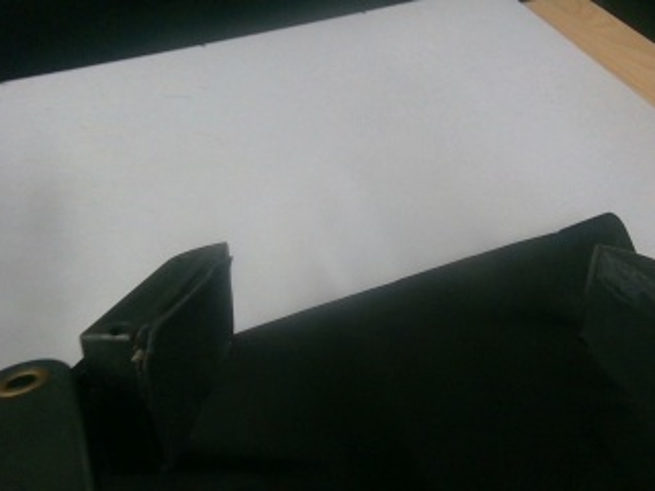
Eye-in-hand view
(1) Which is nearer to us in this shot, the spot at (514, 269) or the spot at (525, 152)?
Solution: Measured from the camera, the closer of the spot at (514, 269) and the spot at (525, 152) is the spot at (514, 269).
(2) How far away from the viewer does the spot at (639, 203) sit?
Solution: The distance from the camera to the spot at (639, 203) is 8.7 in.
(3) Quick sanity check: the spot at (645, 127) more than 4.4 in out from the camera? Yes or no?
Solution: yes
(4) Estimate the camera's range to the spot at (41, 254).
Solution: From the viewpoint of this photo, the spot at (41, 254) is 8.5 in away.
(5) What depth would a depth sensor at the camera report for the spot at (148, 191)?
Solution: The spot at (148, 191) is at a depth of 9.3 in.
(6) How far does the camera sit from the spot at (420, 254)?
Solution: The camera sees the spot at (420, 254) at a depth of 8.1 in.
